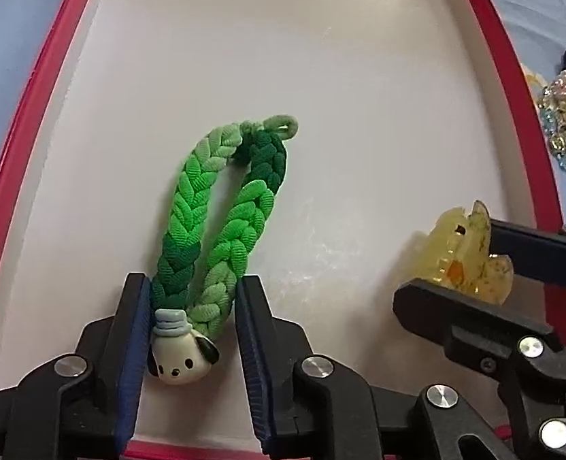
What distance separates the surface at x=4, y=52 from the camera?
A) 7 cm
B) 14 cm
B
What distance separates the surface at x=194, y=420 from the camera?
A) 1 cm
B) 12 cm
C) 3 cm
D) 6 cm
B
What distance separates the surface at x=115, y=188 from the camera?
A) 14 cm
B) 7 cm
A
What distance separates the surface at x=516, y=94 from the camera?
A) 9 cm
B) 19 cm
B
